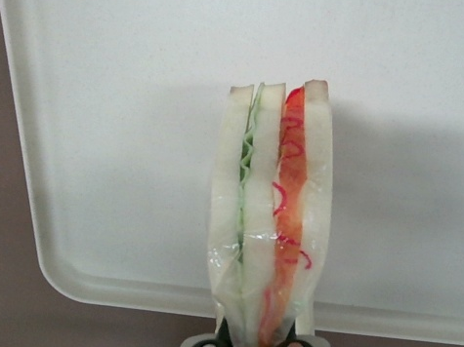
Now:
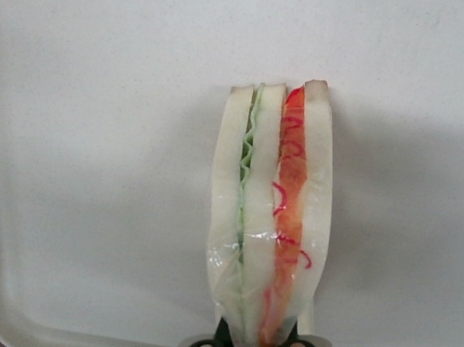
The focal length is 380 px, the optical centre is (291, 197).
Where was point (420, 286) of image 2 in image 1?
[411, 217]
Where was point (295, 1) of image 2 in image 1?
out of view
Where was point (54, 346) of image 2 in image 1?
[99, 292]
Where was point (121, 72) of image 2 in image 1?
[148, 45]
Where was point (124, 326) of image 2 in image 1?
[158, 270]
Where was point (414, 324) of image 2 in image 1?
[408, 252]
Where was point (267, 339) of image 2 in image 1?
moved
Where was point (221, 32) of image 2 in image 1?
[229, 5]
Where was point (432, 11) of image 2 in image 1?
out of view
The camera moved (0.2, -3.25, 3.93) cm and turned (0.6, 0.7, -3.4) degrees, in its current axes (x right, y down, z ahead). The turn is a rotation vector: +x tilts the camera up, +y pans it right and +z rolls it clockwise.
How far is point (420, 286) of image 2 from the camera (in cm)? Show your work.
Same point in image 1: (411, 217)
Lens distortion: small
With the camera's turn undone = (411, 217) rotated by (-0.6, -0.7, 3.4) degrees = (404, 228)
Shift in y = 228 − 286 = -58 px
Pixels from centre = 228 − 197 = 31 px
Depth = (focal length × move down − pixels from centre × move ahead) ÷ shift = (380 × (-3.25) − 31 × 3.93) ÷ (-58) = (-1235 − 121.83) ÷ (-58) = -1356.83 ÷ (-58) = 23.4 cm
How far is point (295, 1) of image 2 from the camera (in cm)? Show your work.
Same point in image 1: out of view, so can't triangulate
Depth ≈ 18.0 cm
